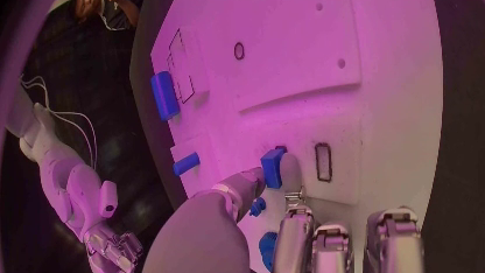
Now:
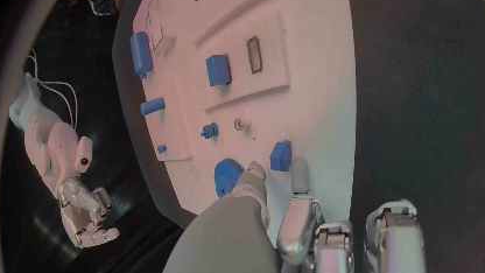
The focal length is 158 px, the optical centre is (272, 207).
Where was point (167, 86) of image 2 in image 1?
[201, 142]
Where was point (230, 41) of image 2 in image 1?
[291, 133]
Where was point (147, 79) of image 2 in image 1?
[174, 122]
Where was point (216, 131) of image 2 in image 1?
[264, 206]
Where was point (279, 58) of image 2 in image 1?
[353, 177]
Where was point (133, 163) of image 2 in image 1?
[155, 176]
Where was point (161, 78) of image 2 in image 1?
[192, 127]
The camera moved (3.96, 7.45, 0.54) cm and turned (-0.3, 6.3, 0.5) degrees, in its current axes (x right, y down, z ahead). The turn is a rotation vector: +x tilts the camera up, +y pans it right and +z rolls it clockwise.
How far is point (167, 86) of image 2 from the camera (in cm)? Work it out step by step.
Same point in image 1: (201, 142)
Lens distortion: too large to triangulate
Depth by eye ≈ 18.3 cm
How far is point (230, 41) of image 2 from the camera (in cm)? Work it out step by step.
Same point in image 1: (291, 133)
Lens distortion: too large to triangulate
Depth by eye ≈ 11.1 cm
